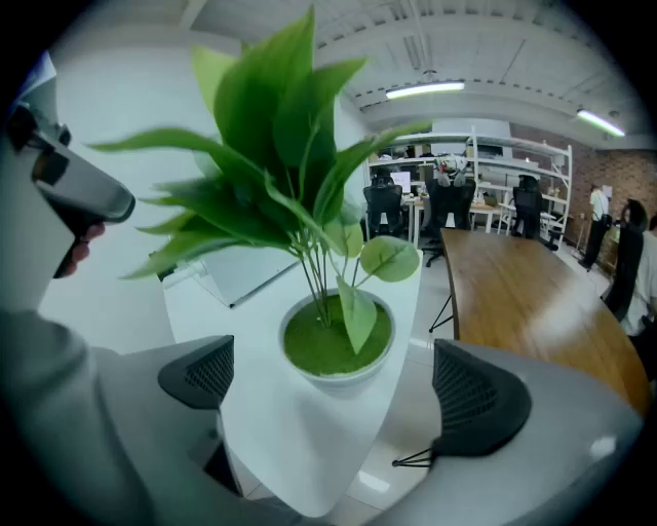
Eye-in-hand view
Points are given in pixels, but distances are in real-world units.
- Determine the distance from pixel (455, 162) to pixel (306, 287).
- 1.699m
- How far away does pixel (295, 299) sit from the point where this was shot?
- 0.339m
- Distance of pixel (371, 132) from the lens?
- 2.730m
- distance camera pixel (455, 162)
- 1.044m
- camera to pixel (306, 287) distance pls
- 0.377m
